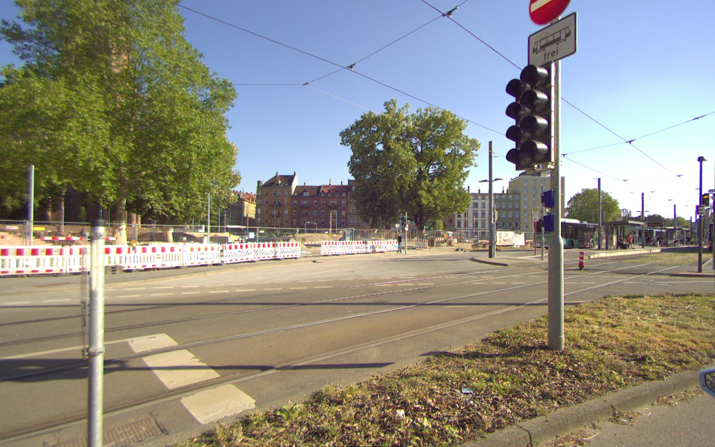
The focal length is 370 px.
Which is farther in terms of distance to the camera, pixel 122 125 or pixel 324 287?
pixel 122 125

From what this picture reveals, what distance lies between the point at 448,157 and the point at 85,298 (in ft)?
181

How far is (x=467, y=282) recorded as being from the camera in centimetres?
1100

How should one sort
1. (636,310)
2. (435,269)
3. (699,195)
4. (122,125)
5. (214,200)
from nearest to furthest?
1. (636,310)
2. (435,269)
3. (699,195)
4. (122,125)
5. (214,200)

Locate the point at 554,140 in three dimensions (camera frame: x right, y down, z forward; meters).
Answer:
(2.24, -0.95, 4.23)

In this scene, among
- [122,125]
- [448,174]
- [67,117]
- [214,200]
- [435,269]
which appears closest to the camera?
[435,269]

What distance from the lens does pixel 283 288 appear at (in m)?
9.60

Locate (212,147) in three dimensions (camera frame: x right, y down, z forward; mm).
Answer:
(-12170, -6207, 30079)

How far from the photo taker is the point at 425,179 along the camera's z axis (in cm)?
5134

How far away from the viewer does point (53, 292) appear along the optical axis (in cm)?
903

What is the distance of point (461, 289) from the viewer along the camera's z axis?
32.2 ft

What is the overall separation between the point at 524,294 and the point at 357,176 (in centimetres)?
4803

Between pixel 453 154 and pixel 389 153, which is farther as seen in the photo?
pixel 453 154

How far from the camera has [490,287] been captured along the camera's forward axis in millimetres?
10068

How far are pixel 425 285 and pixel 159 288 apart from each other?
7234 millimetres

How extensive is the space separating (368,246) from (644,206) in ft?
134

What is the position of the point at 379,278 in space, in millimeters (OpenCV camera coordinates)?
(616, 1625, 11919)

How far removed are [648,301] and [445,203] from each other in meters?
47.9

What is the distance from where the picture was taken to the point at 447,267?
52.0ft

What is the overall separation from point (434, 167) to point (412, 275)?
50060mm

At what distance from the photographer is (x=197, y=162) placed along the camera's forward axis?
3312 cm

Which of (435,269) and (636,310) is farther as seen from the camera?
(435,269)

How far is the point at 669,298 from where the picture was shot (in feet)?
24.4
